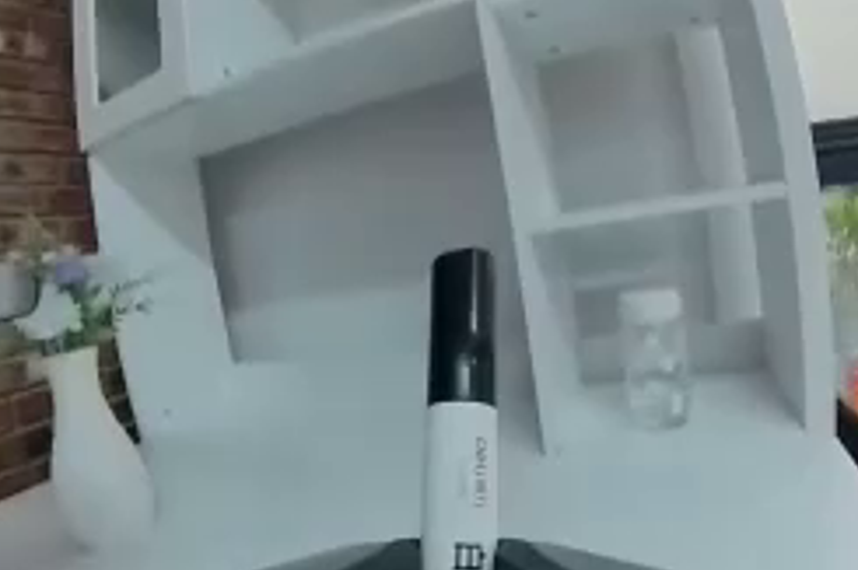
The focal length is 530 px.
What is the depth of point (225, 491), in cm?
56.7
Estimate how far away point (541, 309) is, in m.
0.537
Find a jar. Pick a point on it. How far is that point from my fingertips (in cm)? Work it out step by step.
Where the fingertips would meet: pixel (438, 536), depth ≈ 10.7 cm
Jar: pixel (653, 319), depth ≈ 51.9 cm
Forward = object depth − fingertip depth = 51.9 − 10.7 = 41.2 cm
Right of the fingertips ≈ 19.2 cm
Down from the fingertips ≈ -2.1 cm
Distance = √(forward² + right² + down²) = √(41.2² + 19.2² + (-2.1)²) = 45.5 cm
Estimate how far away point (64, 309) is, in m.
0.418
